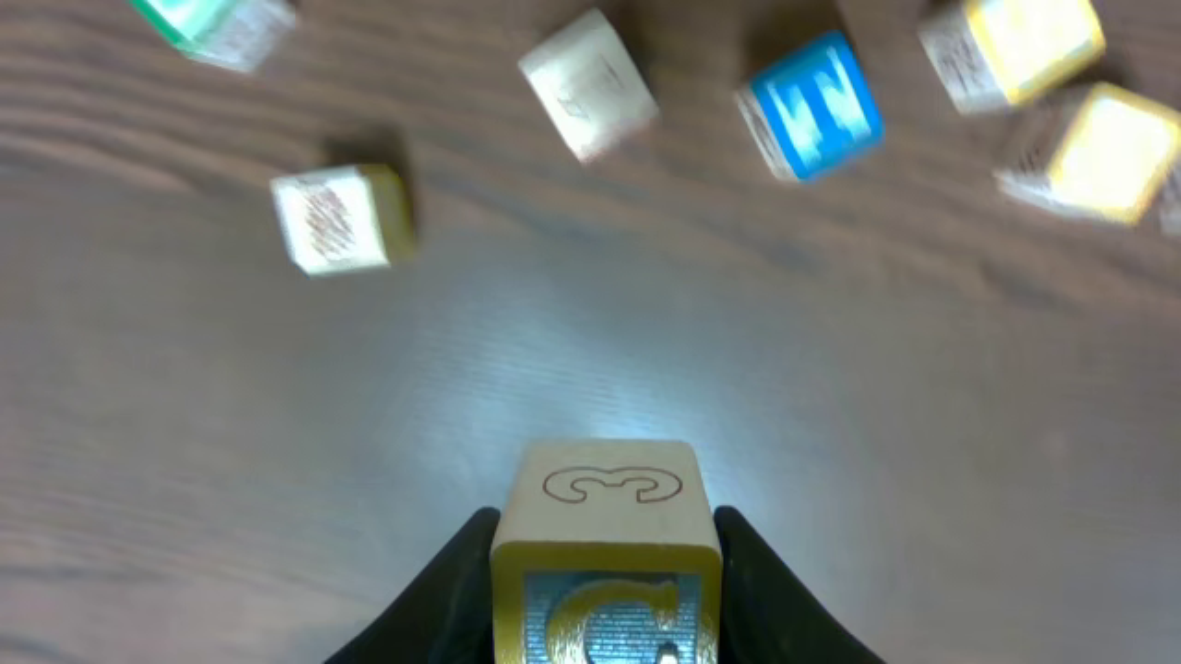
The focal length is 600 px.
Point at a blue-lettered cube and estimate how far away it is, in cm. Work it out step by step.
Location: (805, 102)
Edges: (786, 60), (838, 164)
Size in pixels = sqrt((838 - 786)**2 + (164 - 60)**2) = 116 px
Real size ~ 3.5 cm
Depth = focal length * real size / size in pixels = 600 * 3.5 / 116 = 18.1 cm
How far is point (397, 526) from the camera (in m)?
0.266
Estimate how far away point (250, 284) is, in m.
0.238
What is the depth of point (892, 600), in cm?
26.2
